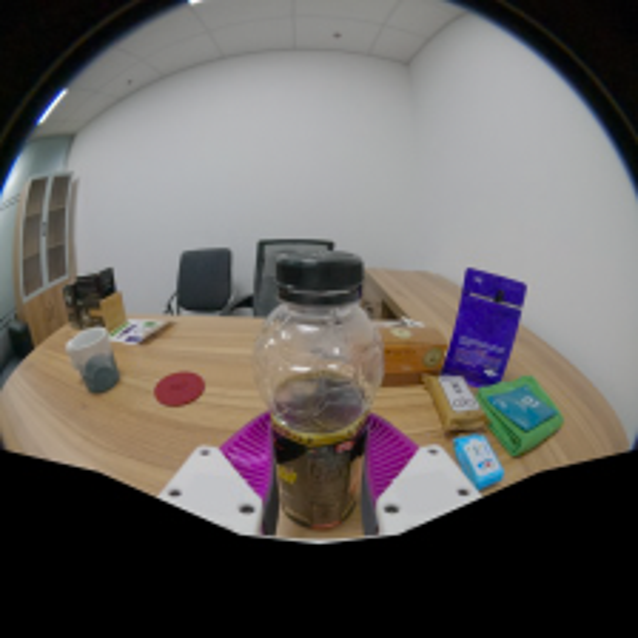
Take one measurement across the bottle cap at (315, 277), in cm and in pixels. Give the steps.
True size ≈ 3.3 cm
Opposite edges: (277, 277), (363, 277)
Size in the image = 363 − 277 = 86 px
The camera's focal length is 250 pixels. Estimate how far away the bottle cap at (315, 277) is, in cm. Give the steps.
Distance from the camera = focal length × true size ÷ size in the image = 250 × 3.3 ÷ 86 = 9.6 cm
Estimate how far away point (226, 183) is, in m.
1.465
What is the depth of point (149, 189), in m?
1.406
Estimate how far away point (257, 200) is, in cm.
152.4
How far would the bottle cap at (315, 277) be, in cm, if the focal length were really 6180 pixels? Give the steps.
Distance from the camera = focal length × true size ÷ size in the image = 6180 × 3.3 ÷ 86 = 237.1 cm
